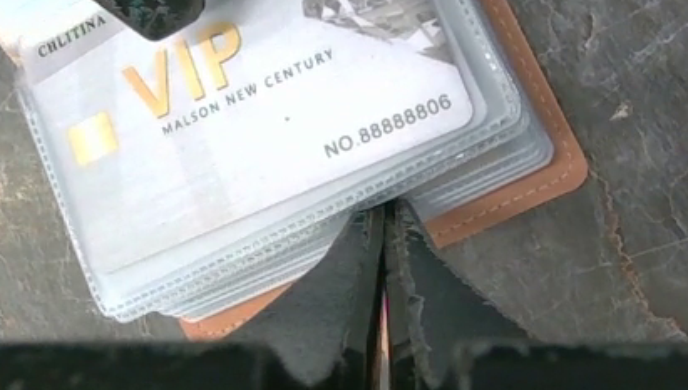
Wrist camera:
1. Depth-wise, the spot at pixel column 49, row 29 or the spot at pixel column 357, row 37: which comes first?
spot at pixel column 357, row 37
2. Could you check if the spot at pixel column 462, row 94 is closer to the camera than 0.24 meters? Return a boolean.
True
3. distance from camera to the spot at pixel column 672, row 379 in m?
0.033
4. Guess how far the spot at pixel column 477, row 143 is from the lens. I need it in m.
0.128
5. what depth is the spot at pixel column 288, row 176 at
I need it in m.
0.135
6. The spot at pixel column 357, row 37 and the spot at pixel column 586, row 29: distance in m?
0.051
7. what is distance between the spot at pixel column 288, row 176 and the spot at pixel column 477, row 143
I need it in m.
0.035
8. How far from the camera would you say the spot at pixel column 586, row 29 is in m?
0.145
